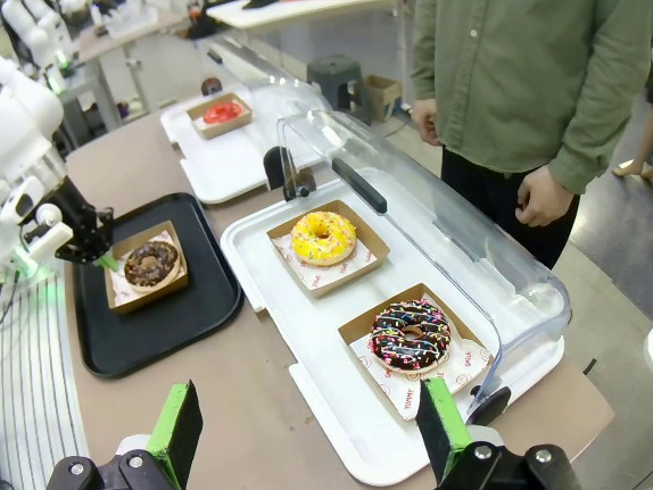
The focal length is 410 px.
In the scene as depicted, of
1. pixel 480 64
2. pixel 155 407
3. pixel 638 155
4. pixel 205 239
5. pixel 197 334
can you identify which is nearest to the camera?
pixel 155 407

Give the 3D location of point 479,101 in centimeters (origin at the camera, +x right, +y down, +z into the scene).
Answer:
(25.2, -23.9, 62.4)

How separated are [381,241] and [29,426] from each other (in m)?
0.72

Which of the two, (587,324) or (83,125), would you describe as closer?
(587,324)

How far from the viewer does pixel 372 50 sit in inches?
123.74

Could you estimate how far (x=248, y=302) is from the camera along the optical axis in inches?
22.38

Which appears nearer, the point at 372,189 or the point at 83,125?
the point at 372,189

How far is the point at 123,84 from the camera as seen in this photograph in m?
3.36

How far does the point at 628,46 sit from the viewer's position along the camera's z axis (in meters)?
0.40

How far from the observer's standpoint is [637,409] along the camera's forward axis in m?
1.08

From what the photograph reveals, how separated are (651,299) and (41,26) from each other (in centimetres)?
382.9

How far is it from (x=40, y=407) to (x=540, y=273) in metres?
0.83

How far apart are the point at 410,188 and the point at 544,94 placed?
0.972 feet

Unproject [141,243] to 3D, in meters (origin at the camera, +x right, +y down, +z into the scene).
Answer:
(-0.319, -0.004, 0.665)

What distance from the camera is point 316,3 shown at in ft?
5.89

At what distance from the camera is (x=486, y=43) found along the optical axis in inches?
21.48

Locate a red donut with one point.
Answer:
(224, 113)

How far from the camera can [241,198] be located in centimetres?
73.9
